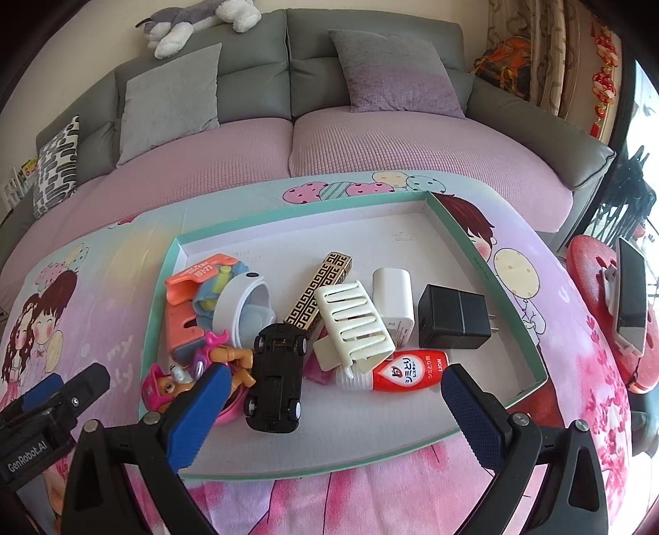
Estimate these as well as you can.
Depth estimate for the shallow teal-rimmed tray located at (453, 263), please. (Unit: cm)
Looking through the camera, the shallow teal-rimmed tray located at (453, 263) is about 23.1 cm away.
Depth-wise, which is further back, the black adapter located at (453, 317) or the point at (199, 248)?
Depth comparison of the black adapter located at (453, 317) and the point at (199, 248): the farther is the point at (199, 248).
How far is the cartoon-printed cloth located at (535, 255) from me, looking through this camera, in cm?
The z-distance from the camera to the cartoon-printed cloth located at (535, 255) is 23.1 cm.
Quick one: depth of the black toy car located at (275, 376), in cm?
From where the picture was taken, the black toy car located at (275, 376) is about 14.9 cm away.
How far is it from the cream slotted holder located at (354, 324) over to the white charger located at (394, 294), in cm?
The distance separating the cream slotted holder located at (354, 324) and the white charger located at (394, 294) is roughly 3.8 cm.
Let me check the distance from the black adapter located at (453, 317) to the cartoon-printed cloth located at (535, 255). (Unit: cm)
The cartoon-printed cloth located at (535, 255) lies at a distance from the black adapter located at (453, 317) of about 18.3 cm.
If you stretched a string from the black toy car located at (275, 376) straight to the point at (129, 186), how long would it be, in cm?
A straight line from the black toy car located at (275, 376) to the point at (129, 186) would be 61.5 cm long.
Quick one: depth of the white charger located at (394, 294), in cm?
The estimated depth of the white charger located at (394, 294) from the camera is 15.8 cm.
